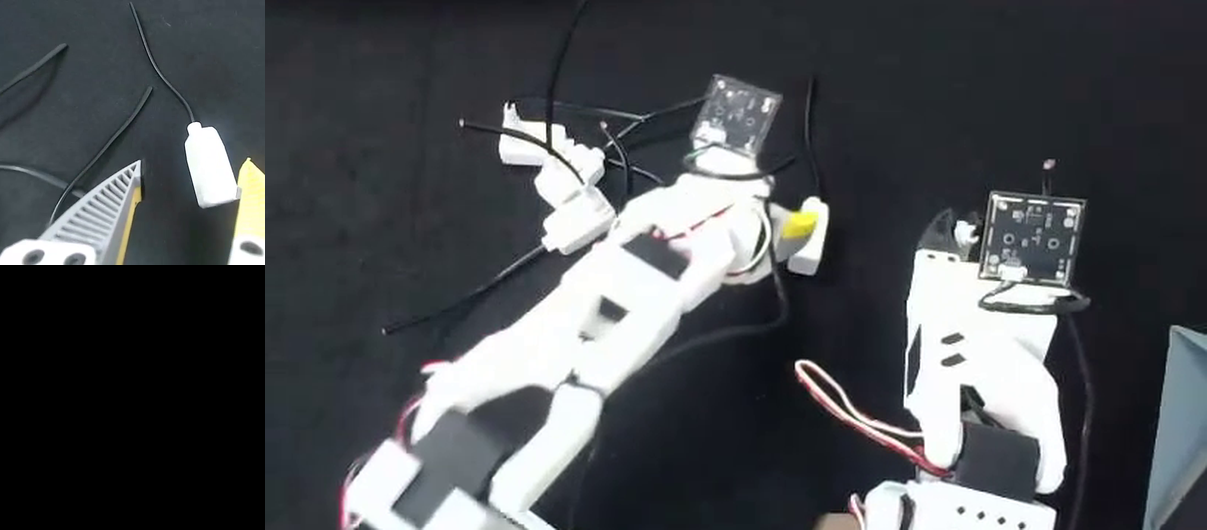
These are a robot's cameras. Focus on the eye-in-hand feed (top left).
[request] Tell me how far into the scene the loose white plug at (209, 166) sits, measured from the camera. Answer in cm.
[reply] 16.4 centimetres
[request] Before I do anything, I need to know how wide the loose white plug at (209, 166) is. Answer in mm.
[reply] 28 millimetres
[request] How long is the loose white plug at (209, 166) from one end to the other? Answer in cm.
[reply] 5.7 centimetres
